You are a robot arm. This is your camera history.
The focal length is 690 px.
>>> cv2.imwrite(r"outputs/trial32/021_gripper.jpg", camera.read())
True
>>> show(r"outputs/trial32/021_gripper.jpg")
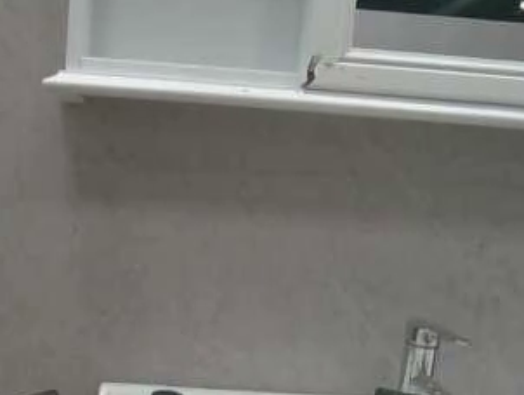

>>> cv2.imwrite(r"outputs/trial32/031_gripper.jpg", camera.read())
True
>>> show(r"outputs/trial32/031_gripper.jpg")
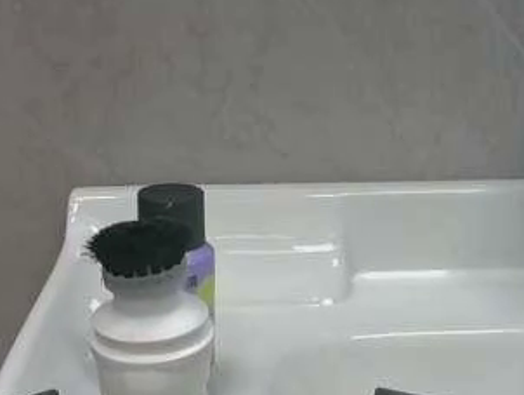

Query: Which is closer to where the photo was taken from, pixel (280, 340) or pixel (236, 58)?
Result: Pretty sure it's pixel (280, 340).
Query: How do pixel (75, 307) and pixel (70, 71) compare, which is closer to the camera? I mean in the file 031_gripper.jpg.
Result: The closer one is pixel (75, 307).
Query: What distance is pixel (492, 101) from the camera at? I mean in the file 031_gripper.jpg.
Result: The depth is 557 millimetres.
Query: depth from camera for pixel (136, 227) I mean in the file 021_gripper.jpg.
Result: Its depth is about 878 millimetres.
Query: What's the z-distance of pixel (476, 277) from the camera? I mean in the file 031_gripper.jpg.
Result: About 553 millimetres.
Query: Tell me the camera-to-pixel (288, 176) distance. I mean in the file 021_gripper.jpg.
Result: It's about 902 millimetres away.
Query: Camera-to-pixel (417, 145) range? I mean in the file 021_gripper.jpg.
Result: Somewhere near 923 millimetres.
